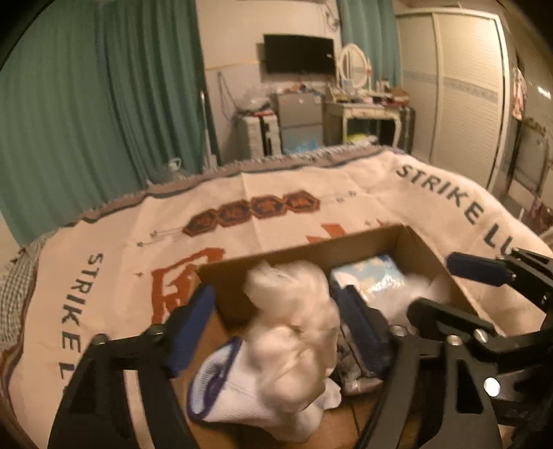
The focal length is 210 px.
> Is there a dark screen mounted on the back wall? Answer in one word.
Yes
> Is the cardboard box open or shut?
The cardboard box is open at the top.
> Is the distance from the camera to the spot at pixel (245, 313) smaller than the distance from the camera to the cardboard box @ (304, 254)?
nope
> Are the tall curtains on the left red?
No, they are green.
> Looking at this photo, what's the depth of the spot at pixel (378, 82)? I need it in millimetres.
1749 mm
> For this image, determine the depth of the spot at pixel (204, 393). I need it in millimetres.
92 mm
